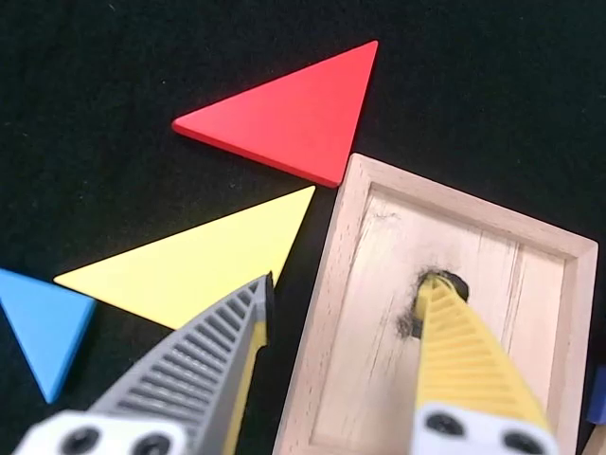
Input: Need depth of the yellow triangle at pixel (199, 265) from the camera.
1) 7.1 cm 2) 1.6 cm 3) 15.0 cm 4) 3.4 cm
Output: 3) 15.0 cm
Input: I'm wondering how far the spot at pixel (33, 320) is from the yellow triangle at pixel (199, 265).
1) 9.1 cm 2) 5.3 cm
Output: 2) 5.3 cm
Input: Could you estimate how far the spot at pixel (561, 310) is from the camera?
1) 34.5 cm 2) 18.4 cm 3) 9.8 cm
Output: 2) 18.4 cm
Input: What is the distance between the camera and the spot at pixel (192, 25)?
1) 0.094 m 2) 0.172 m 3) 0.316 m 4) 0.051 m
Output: 2) 0.172 m
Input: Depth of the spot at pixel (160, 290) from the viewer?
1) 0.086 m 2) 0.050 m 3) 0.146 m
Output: 3) 0.146 m
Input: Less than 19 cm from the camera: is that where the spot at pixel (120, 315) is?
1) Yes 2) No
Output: 1) Yes
